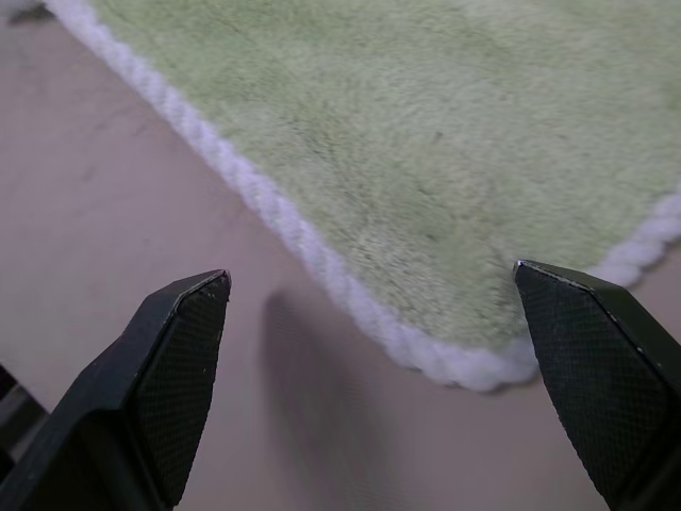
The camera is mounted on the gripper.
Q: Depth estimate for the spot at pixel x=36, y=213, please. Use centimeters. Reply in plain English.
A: Roughly 13.6 centimeters from the viewpoint.
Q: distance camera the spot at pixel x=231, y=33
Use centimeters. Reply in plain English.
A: The depth is 14.4 centimeters.
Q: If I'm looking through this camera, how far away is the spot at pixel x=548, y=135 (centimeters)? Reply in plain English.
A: 12.2 centimeters, roughly.
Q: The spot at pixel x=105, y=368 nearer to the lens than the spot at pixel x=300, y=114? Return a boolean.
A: true
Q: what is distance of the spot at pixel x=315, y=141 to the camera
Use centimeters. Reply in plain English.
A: That's 12.6 centimeters.
